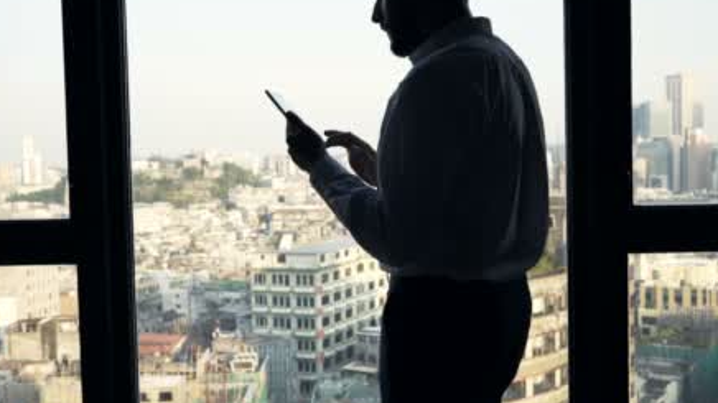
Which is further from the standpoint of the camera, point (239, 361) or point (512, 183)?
point (239, 361)

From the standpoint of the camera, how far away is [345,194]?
1.45 meters

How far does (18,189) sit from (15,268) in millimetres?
210

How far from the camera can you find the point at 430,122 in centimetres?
136

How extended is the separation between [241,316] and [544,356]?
0.80 m

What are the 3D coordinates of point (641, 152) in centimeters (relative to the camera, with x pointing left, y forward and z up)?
(-73, 254, 13)

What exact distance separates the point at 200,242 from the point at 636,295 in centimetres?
116

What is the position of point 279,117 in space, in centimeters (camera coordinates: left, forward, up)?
(21, 258, 22)

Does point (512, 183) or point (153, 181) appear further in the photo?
point (153, 181)

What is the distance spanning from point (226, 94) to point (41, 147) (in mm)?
513

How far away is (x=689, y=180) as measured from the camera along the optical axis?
2529mm

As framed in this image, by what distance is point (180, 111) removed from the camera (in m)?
2.59

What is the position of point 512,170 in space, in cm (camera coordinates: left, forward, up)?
(-22, 141, 4)

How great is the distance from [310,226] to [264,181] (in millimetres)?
170

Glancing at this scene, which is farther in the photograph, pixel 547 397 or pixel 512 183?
pixel 547 397

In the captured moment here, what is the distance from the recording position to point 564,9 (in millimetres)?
2520

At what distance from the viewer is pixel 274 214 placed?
2574mm

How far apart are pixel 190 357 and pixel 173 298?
164 millimetres

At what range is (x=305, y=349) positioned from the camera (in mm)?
2577

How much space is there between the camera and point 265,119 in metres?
2.58

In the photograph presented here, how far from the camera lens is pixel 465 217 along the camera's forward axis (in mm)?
1369
